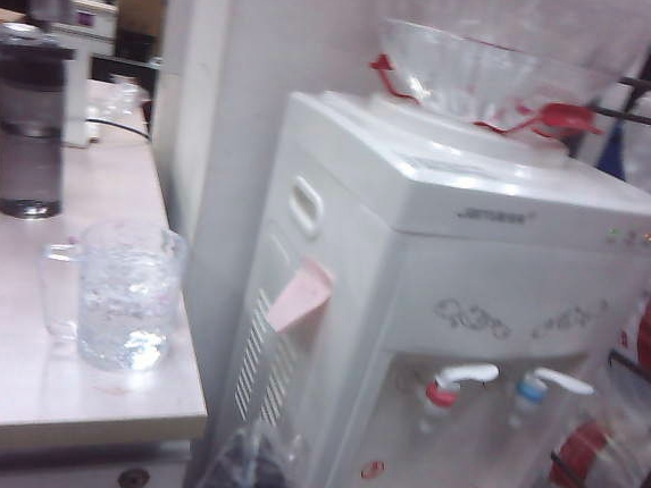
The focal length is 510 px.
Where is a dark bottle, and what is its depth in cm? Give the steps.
Position in the image: (31, 58)
Edge pixels: (21, 217), (36, 27)
Apparent size = √((36 - 21)² + (217 - 27)²) = 191 px
Real size ≈ 20.6 cm
Depth = focal length · real size / apparent size = 510 · 20.6 / 191 = 55.0 cm
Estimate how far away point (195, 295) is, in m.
0.694
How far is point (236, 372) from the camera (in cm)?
70.3
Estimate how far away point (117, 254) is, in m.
0.390
